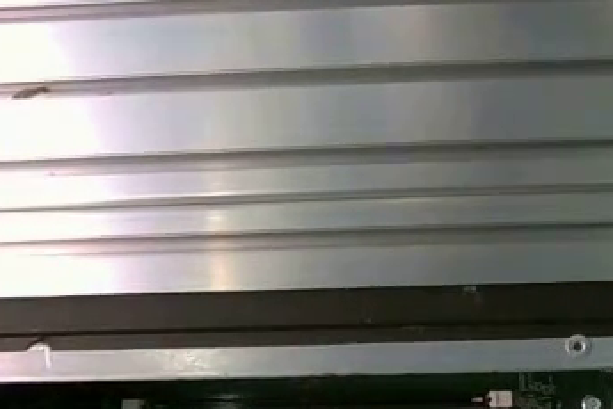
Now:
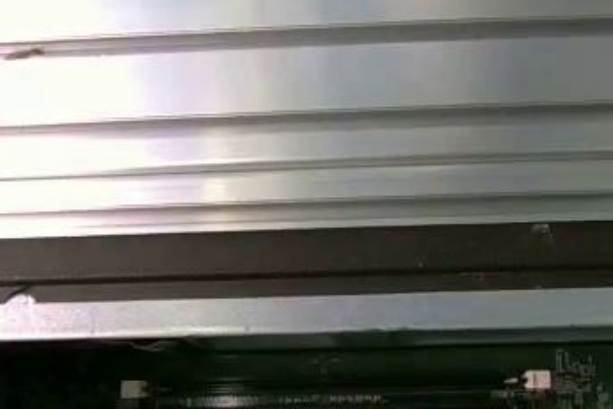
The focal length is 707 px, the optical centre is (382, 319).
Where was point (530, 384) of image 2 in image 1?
[494, 403]
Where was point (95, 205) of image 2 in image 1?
[97, 235]
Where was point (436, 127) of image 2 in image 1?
[412, 163]
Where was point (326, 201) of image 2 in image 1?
[310, 232]
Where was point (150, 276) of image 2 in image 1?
[146, 330]
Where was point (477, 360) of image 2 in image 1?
[446, 380]
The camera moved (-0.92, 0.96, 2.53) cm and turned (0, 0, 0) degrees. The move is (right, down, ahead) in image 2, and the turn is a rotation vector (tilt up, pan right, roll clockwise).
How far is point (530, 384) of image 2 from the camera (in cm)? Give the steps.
Same point in image 1: (494, 403)
Lens distortion: small
With the camera's turn undone = (494, 403) rotated by (0, 0, 0) degrees = (494, 403)
Parallax in x = 494 - 530 = -36 px
Pixels from centre = 494 - 382 = 112 px
Depth = (focal length * move right - pixels from centre * move ahead) / parallax = (707 * (-0.92) - 112 * 2.53) / (-36) = (-650.44 - 283.36) / (-36) = -933.8 / (-36) = 25.9 cm
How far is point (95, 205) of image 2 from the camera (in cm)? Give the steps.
Same point in image 1: (97, 235)
Lens distortion: small
With the camera's turn undone = (97, 235) rotated by (0, 0, 0) degrees = (97, 235)
Parallax in y = 235 - 205 = 30 px
Pixels from centre = 235 - 319 = -84 px
Depth = (focal length * move down - pixels from centre * move ahead) / parallax = (707 * 0.96 - (-84) * 2.53) / 30 = (678.72 - (-212.52)) / 30 = 891.24 / 30 = 29.7 cm
